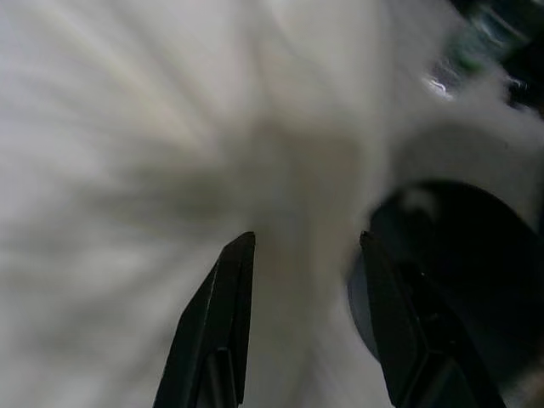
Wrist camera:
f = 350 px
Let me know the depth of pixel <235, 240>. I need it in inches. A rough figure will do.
4 in
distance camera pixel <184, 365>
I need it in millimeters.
66 mm
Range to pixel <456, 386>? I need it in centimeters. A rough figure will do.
6 cm
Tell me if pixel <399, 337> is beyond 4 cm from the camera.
Yep
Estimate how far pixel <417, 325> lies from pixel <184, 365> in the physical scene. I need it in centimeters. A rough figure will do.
5 cm
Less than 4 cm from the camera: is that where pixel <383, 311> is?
Nope
